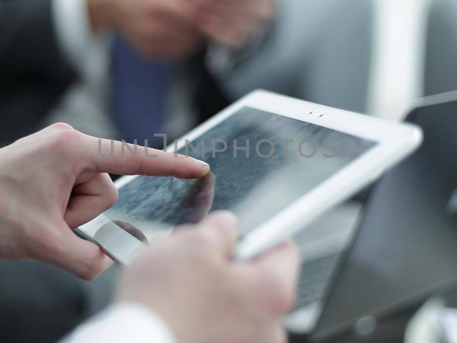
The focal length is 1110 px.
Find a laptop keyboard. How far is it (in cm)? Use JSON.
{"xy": [316, 278], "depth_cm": 101.8}
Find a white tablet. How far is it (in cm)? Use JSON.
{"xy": [258, 173], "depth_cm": 77.1}
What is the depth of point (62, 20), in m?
1.363
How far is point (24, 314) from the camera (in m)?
1.157
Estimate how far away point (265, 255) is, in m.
0.686
